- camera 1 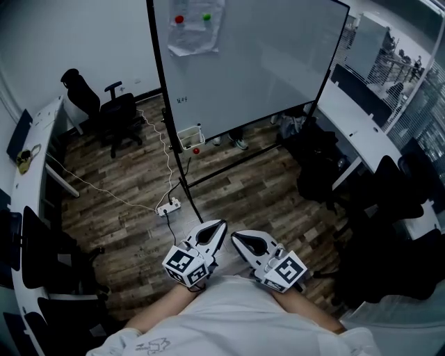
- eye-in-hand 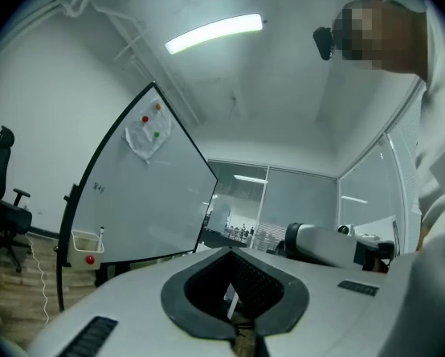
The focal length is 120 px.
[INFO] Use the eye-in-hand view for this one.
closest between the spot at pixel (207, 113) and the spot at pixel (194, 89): The spot at pixel (194, 89)
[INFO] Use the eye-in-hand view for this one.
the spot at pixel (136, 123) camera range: 0.47 m
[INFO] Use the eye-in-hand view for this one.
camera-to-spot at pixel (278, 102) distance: 2.16 m
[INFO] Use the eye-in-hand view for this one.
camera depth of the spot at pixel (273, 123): 2.44 m
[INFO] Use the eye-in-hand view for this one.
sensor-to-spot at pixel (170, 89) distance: 2.41 m
